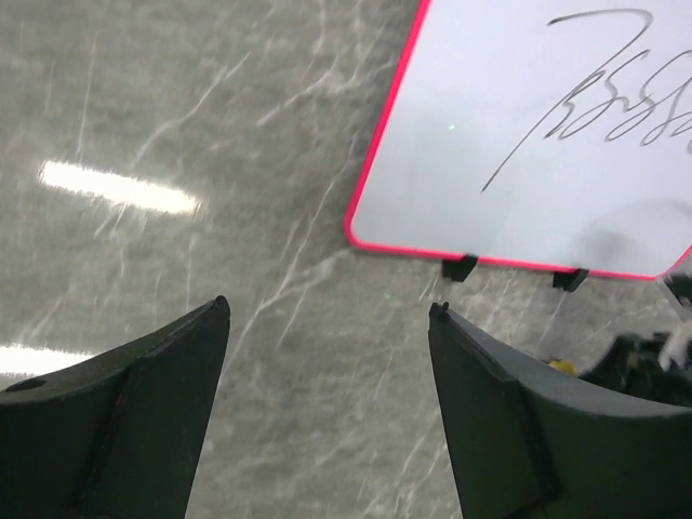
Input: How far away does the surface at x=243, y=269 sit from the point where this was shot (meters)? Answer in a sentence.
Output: The surface at x=243, y=269 has a depth from the camera of 0.342m.
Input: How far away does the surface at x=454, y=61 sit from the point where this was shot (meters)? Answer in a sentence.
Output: The surface at x=454, y=61 has a depth from the camera of 0.273m.
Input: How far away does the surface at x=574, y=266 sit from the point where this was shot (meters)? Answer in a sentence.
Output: The surface at x=574, y=266 has a depth from the camera of 0.435m.
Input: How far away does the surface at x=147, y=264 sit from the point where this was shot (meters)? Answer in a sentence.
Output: The surface at x=147, y=264 has a depth from the camera of 0.316m.
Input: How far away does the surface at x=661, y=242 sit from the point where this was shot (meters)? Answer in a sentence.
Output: The surface at x=661, y=242 has a depth from the camera of 0.452m.
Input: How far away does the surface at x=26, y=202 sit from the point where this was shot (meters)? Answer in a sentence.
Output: The surface at x=26, y=202 has a depth from the camera of 0.288m.
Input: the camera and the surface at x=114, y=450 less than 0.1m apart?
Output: Yep
